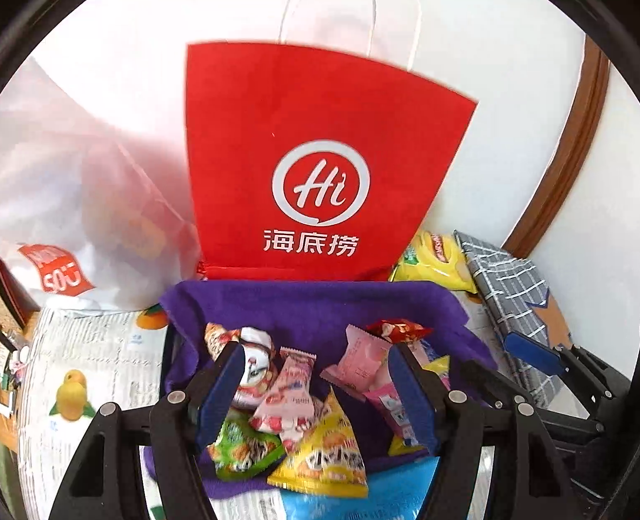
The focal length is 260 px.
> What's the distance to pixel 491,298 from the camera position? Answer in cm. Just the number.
32.8
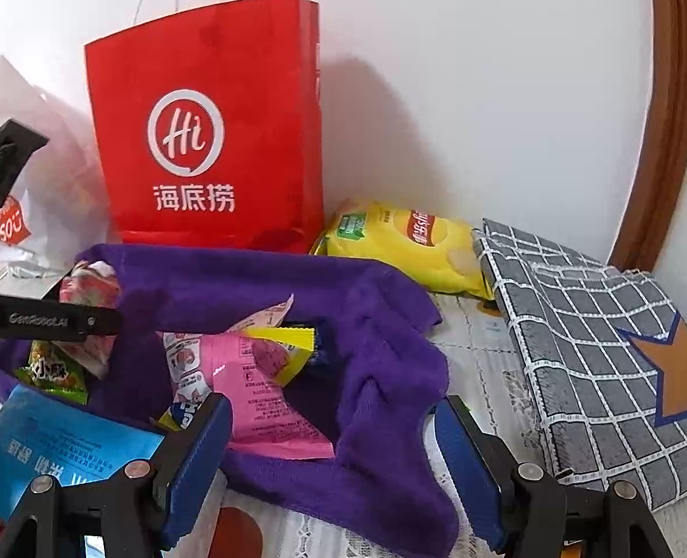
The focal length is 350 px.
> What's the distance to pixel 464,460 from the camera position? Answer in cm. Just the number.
8.4
